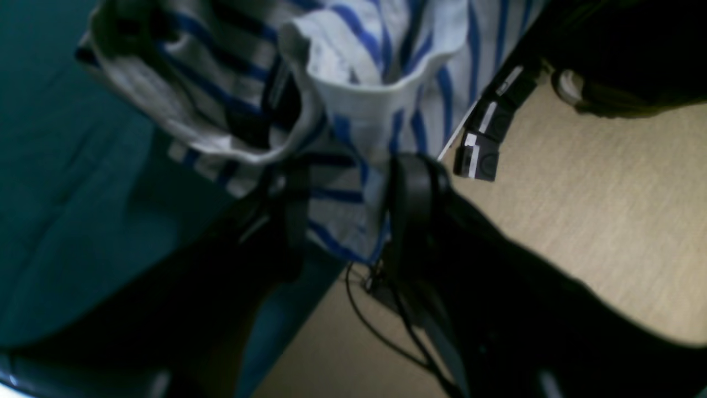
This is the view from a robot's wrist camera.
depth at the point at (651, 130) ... 102.4cm
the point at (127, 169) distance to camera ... 19.7cm
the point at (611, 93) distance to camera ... 84.9cm
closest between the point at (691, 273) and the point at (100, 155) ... the point at (100, 155)
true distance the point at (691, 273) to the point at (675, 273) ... 5.7cm
